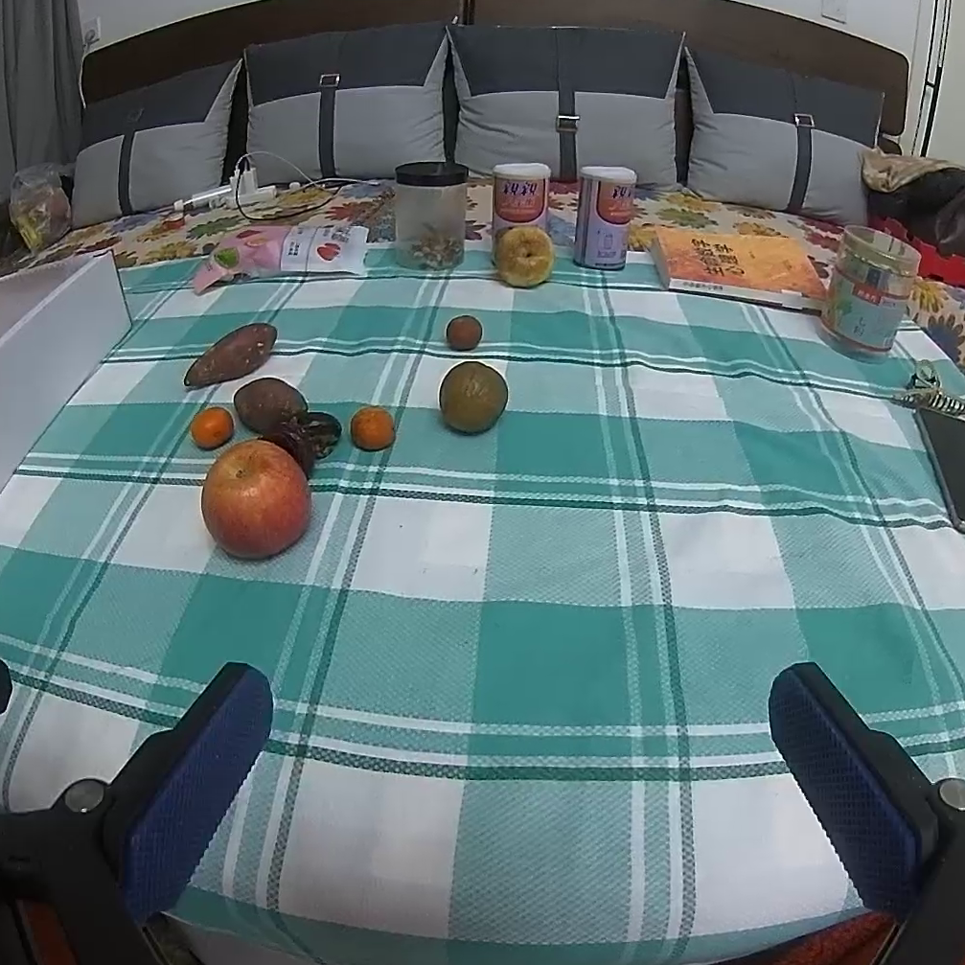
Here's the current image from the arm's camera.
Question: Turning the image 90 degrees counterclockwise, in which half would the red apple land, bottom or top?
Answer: bottom

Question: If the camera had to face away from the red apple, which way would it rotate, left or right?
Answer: right

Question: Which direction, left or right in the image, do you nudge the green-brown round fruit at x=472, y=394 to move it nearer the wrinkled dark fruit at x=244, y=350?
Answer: left

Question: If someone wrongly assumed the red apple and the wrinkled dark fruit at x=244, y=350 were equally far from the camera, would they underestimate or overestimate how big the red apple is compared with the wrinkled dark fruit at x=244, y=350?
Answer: overestimate

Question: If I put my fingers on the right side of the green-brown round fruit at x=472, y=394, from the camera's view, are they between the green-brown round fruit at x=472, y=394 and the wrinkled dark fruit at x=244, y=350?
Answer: no

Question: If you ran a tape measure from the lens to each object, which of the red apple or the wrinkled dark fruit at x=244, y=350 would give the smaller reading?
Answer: the red apple

